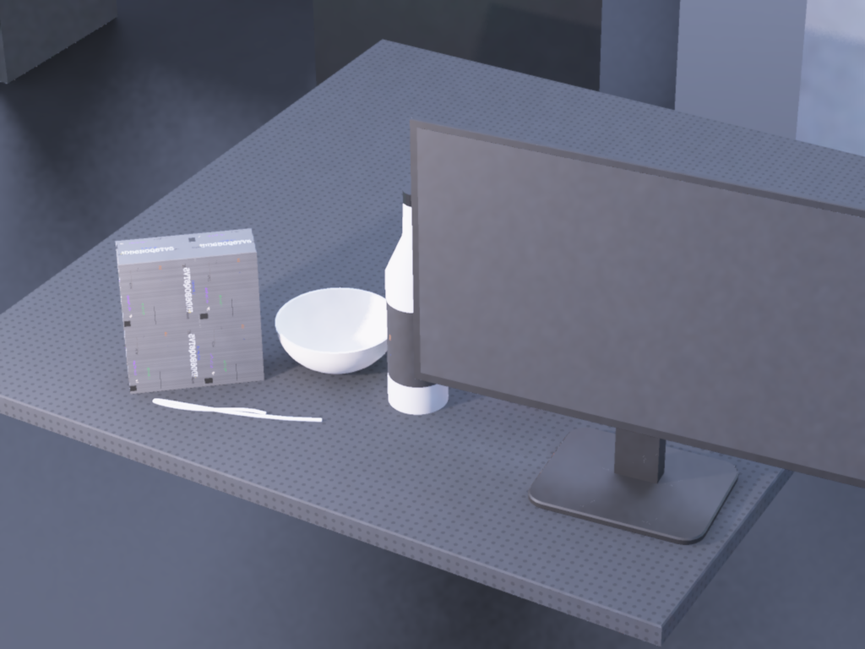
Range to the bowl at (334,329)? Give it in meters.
3.06
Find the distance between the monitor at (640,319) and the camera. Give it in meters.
2.65
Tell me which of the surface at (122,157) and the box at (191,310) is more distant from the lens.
surface at (122,157)
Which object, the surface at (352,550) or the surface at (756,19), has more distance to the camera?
surface at (756,19)
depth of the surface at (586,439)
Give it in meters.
2.84
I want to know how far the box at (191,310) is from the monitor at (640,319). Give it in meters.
0.60
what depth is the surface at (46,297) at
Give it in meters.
3.16
